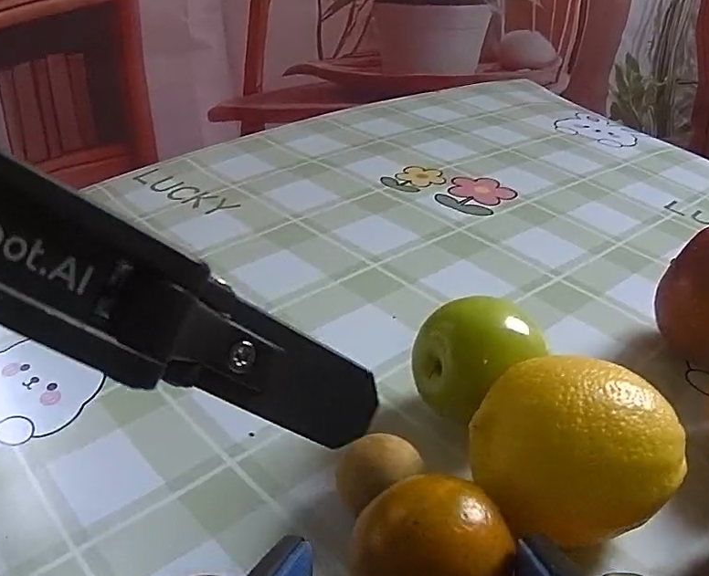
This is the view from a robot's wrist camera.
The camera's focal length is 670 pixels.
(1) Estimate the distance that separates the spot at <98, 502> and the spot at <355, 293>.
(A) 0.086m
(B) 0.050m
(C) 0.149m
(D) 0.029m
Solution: (C) 0.149m
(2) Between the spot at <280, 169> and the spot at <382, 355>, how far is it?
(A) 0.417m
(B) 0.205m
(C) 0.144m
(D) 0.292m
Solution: (B) 0.205m
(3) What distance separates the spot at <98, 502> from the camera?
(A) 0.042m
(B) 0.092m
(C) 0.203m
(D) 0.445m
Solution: (C) 0.203m
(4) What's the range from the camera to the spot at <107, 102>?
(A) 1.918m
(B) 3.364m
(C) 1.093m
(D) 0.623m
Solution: (D) 0.623m
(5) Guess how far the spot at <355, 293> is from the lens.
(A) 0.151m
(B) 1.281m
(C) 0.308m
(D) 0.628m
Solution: (C) 0.308m
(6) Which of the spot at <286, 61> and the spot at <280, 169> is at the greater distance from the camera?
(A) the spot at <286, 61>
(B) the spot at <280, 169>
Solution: (A) the spot at <286, 61>
